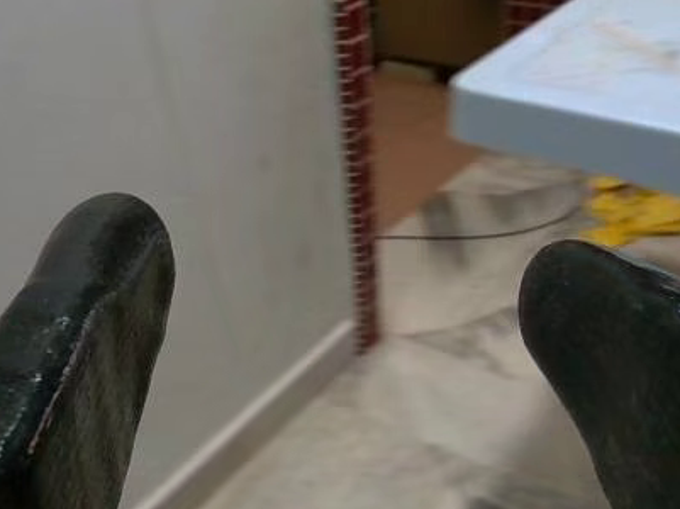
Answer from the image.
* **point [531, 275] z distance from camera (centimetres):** 10.8
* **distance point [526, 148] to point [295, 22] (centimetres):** 54.3
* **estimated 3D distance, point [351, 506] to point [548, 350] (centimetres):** 103.2
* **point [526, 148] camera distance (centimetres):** 48.1
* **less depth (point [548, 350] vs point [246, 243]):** point [548, 350]
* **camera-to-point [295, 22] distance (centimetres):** 93.0
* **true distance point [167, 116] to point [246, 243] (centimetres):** 23.7
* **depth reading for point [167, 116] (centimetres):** 82.0
